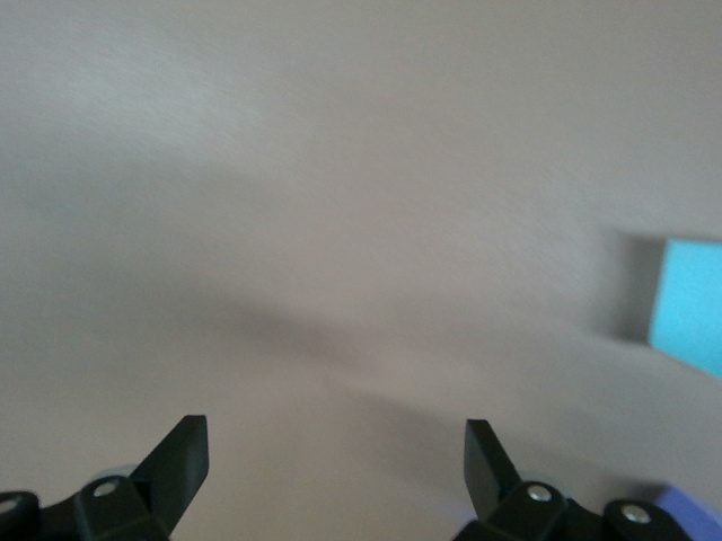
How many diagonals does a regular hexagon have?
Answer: Nine diagonals
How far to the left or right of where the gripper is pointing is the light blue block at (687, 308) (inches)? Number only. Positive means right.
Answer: +6.9
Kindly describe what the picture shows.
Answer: The picture shows a close view of a mostly empty, pale surface with soft shadows, two black gripper fingers at the bottom, and two partly visible coloured objects on the right.
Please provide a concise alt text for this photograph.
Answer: Black gripper fingers extend over a pale surface, with a light blue block at the right edge and a blue-violet object in the lower right corner.
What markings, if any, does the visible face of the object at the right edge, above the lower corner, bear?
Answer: None; it appears plain.
